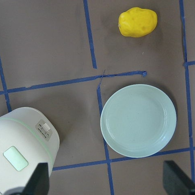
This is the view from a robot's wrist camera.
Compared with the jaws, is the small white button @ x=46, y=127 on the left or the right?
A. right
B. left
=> B
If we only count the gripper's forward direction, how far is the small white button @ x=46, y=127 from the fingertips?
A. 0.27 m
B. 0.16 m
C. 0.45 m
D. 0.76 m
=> A
